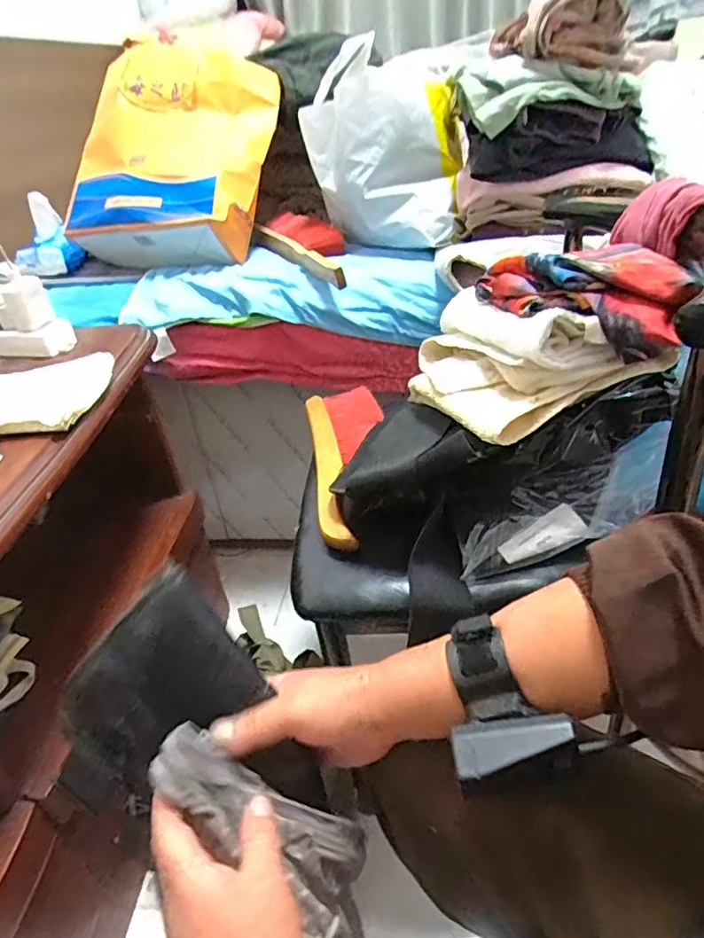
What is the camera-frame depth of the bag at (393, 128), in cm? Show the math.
Edge pixels: (373, 31), (373, 247)
True span across the view ≈ 33.0 cm
Span in pixels = 247 - 31 = 216 px
Focal length ≈ 570 px
Depth = focal length × true span / span in pixels = 570 × 33.0 / 216 = 87.1 cm
